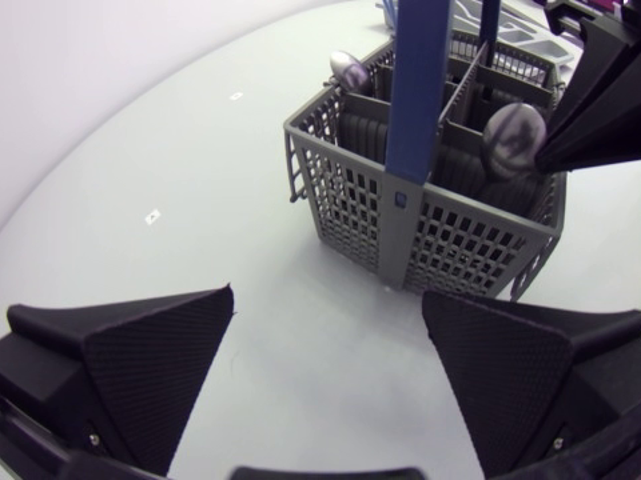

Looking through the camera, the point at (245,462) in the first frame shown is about 164 millimetres away.
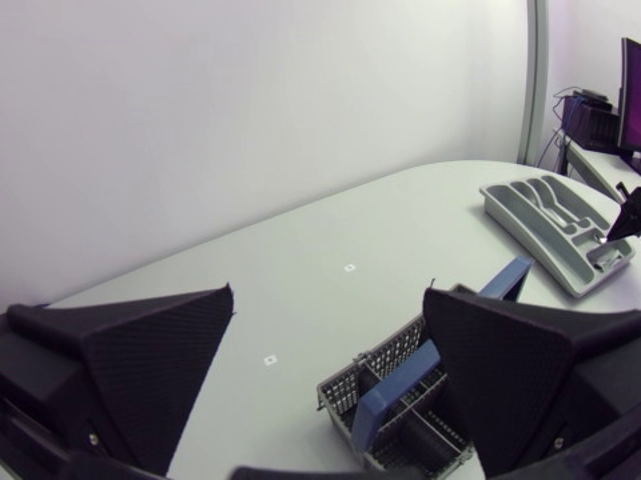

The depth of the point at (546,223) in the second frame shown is 523 millimetres.
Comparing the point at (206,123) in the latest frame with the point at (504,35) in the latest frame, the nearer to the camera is the point at (206,123) in the latest frame.
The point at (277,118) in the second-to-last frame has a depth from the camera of 363 millimetres.
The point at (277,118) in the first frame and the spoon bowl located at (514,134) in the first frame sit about 316 millimetres from each other.
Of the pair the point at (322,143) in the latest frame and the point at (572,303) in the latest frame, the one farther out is the point at (322,143) in the latest frame.
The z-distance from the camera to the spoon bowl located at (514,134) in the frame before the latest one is 101 millimetres.
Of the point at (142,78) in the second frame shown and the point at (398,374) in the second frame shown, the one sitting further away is the point at (142,78) in the second frame shown.
